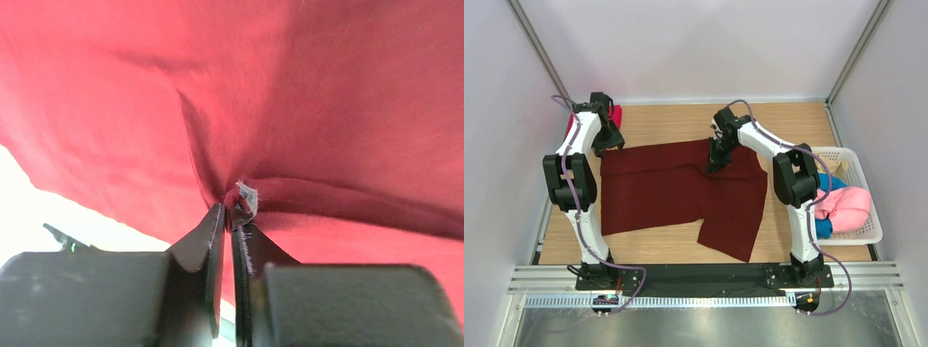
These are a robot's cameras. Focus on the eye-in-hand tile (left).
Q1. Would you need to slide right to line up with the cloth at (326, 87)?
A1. yes

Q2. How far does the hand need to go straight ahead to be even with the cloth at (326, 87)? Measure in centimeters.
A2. 3.6 centimeters

